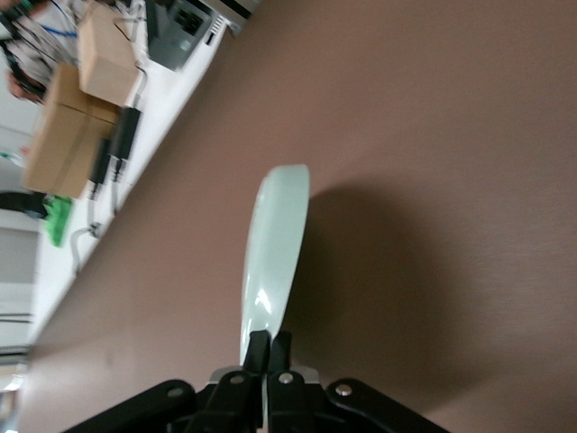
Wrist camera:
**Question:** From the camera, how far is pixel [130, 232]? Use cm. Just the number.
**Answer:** 62.1

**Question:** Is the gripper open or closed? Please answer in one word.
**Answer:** Closed

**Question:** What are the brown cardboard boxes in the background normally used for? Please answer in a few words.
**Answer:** Packing and shipping goods

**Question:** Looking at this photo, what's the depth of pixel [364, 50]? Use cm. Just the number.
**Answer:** 29.3

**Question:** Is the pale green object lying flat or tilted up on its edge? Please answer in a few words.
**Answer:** Tilted up on its edge

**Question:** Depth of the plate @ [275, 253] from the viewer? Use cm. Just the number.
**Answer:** 17.1

